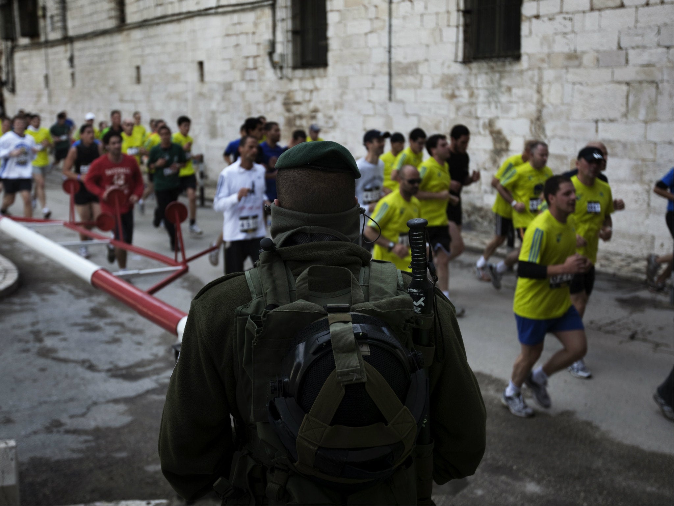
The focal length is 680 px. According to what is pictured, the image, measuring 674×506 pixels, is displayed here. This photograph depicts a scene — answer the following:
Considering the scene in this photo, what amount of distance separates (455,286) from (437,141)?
187cm

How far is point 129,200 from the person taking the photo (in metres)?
8.44

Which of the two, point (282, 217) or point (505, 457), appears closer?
point (282, 217)

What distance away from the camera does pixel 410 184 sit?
629 cm

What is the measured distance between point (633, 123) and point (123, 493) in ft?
25.3

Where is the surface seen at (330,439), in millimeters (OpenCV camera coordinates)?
(-15, 427, 1566)

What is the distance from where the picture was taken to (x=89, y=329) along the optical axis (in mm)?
7039

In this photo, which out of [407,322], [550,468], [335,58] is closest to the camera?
[407,322]

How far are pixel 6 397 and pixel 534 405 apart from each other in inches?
160

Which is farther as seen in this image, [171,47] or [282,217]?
[171,47]

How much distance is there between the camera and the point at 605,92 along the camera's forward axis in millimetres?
9141

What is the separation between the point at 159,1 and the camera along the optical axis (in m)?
19.2

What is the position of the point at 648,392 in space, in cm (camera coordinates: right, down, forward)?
(247, 111, 543)

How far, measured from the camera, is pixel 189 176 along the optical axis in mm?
12188

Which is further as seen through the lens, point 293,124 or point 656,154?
point 293,124

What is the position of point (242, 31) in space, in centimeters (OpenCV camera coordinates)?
(-227, -528, 1631)

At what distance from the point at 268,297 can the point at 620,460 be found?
11.4 ft

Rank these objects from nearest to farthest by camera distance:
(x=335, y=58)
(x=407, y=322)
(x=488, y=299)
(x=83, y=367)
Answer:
1. (x=407, y=322)
2. (x=83, y=367)
3. (x=488, y=299)
4. (x=335, y=58)

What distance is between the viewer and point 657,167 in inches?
343

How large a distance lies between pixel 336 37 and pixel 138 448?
10.7m

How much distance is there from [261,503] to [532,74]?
30.6 feet

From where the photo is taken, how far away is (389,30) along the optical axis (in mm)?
12250

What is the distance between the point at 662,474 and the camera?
4188 millimetres
